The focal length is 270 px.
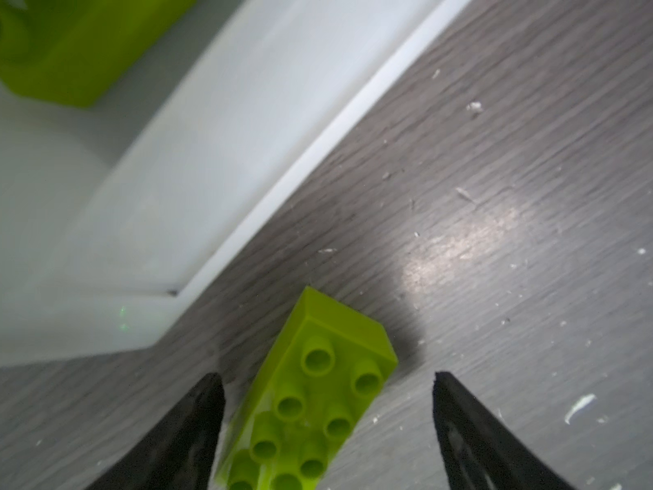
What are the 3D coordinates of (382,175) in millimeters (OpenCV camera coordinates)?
(18, -21, 85)

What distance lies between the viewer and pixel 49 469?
107mm

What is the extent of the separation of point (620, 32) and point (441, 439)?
12.8 centimetres

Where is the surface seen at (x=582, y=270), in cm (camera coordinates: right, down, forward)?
(9.4, 0.9, 10.1)

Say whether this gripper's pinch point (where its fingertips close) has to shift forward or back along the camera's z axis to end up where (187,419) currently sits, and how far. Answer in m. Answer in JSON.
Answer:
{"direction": "back", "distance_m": 0.023}

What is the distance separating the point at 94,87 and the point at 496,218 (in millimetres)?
120

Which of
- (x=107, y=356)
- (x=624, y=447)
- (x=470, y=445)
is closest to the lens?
(x=470, y=445)

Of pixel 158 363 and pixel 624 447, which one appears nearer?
pixel 158 363

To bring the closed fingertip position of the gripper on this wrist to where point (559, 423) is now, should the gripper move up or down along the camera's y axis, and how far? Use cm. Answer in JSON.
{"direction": "down", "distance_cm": 2.5}

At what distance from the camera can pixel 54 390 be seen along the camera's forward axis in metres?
0.098

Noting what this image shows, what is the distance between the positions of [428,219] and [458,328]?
42 millimetres

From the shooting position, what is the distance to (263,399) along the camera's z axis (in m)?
0.082

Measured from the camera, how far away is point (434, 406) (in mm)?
96

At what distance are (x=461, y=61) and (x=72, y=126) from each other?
109 mm

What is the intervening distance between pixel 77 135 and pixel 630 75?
16.3 cm

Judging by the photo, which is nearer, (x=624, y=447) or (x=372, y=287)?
(x=372, y=287)

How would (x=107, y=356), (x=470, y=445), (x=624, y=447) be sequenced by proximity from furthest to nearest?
1. (x=624, y=447)
2. (x=107, y=356)
3. (x=470, y=445)

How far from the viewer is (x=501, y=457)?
6.2cm

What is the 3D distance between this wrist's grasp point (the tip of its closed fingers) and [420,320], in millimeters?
42

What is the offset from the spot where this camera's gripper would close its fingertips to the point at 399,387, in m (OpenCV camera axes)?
(0.030, 0.004, 0.012)

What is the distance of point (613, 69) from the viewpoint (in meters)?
0.081

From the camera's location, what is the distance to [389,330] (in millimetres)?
101

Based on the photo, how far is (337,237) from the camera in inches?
3.53

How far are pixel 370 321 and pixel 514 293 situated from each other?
0.054 m

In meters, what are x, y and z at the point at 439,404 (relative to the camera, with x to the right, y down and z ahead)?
(0.037, 0.049, 0.092)

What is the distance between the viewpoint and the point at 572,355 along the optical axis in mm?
111

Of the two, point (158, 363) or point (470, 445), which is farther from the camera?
point (158, 363)
